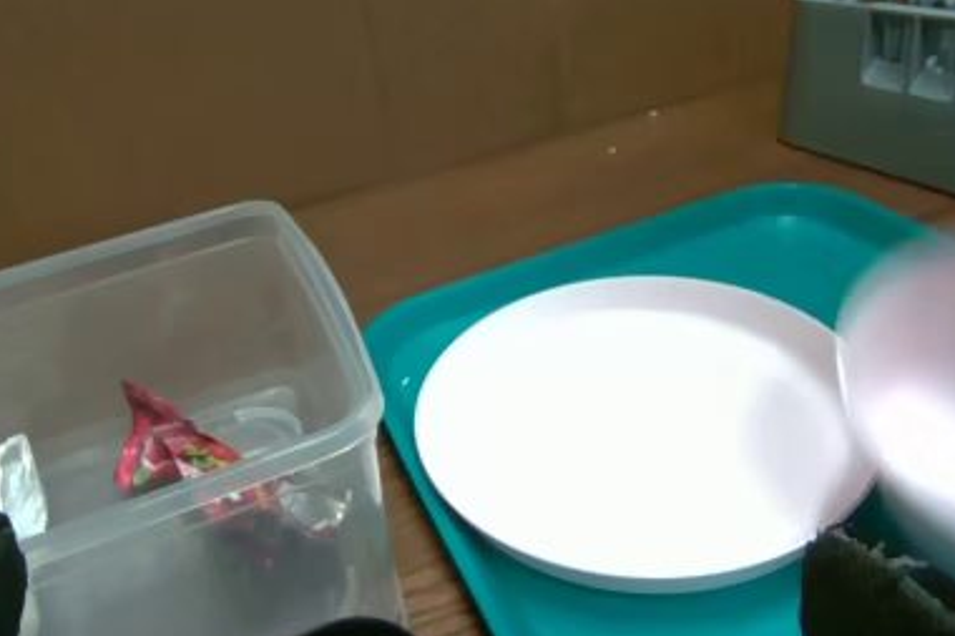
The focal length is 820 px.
- Could you tell me whether the smaller white dish at (634,446) would fit into a gap 9 cm wide?
- no
- Estimate how far from the lens the smaller white dish at (634,446) is. Roughly is fine.
- 34 cm
